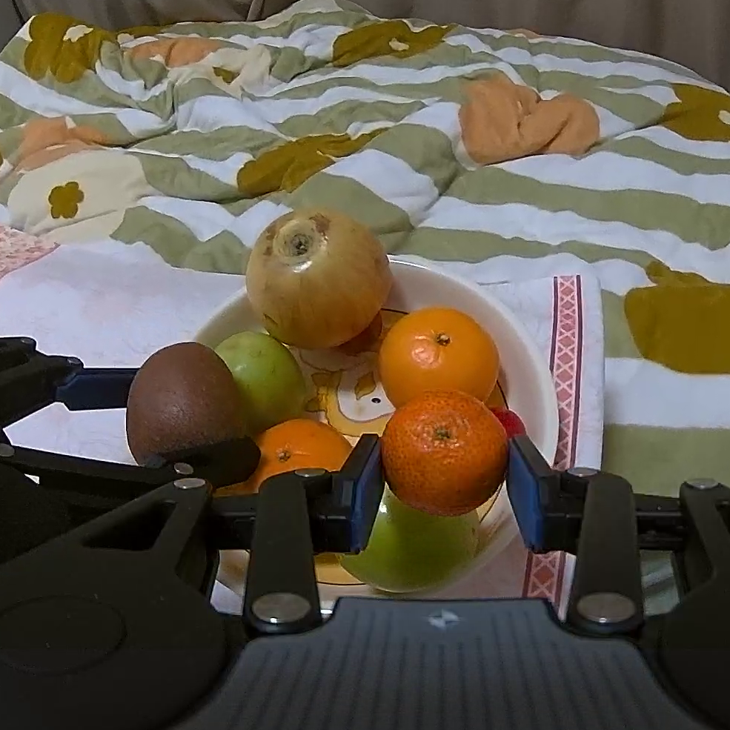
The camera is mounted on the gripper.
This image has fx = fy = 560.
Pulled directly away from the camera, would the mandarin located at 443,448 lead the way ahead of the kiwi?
no
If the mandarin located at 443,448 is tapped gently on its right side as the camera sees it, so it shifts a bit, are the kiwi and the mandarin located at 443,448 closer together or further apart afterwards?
closer together
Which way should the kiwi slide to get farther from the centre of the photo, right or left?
left
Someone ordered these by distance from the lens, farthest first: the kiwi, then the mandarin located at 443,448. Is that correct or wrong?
correct
